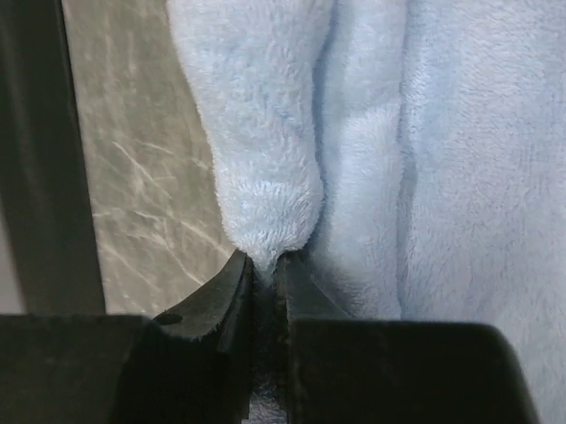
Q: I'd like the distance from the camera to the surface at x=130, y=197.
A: The surface at x=130, y=197 lies at roughly 8.7 inches from the camera.
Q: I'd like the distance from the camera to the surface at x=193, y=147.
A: The surface at x=193, y=147 lies at roughly 7.3 inches from the camera.
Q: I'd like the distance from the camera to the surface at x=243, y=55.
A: The surface at x=243, y=55 lies at roughly 4.0 inches from the camera.
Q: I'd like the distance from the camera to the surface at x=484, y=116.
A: The surface at x=484, y=116 lies at roughly 4.5 inches from the camera.
